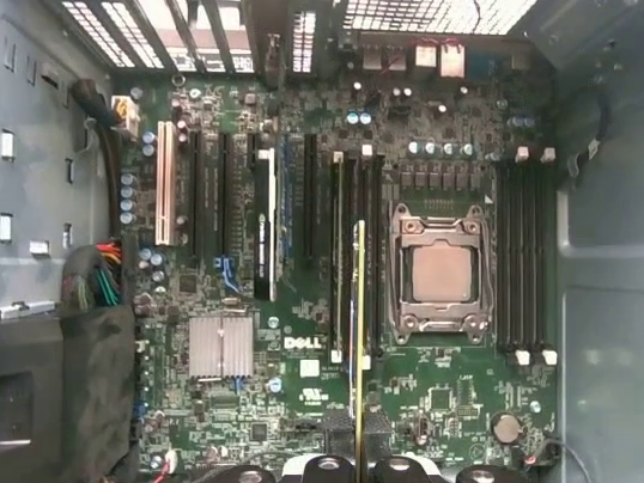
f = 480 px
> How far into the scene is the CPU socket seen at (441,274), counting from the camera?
344 mm
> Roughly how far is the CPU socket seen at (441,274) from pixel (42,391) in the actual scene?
255 mm
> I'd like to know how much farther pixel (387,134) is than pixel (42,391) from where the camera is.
142 mm
